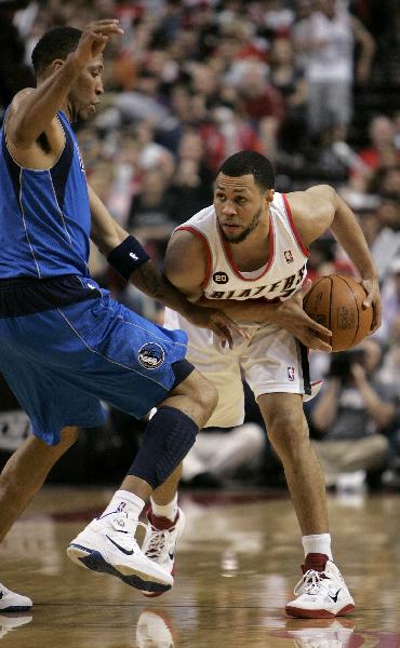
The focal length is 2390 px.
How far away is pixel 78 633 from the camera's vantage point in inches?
281

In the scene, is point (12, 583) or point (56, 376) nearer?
point (56, 376)

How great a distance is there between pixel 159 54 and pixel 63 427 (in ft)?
59.6

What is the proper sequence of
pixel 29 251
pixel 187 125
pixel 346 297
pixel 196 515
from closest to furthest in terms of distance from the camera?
pixel 29 251 < pixel 346 297 < pixel 196 515 < pixel 187 125

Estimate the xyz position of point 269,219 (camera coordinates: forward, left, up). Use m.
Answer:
(8.52, -0.25, 0.37)

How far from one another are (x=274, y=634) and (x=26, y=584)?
2.20m

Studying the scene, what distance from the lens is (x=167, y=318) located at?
389 inches

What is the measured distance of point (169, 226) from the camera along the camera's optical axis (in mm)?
21187

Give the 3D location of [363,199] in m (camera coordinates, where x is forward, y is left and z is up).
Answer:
(21.44, -1.47, 1.12)

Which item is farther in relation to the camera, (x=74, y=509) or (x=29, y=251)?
(x=74, y=509)

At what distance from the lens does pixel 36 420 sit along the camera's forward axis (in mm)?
7848

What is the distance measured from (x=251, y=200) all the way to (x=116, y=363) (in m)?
1.18

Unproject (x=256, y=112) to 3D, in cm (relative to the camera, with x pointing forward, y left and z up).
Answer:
(2400, -57, 213)

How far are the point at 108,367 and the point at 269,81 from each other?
57.3 feet

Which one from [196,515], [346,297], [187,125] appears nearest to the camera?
[346,297]

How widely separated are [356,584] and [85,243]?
2103 millimetres

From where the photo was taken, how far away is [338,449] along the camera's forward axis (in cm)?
1736

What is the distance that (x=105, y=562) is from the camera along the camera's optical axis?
6812 millimetres

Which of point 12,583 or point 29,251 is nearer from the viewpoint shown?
point 29,251

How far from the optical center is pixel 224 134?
76.2ft

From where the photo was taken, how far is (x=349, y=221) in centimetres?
901

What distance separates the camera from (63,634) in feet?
23.2

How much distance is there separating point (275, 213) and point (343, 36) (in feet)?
51.6
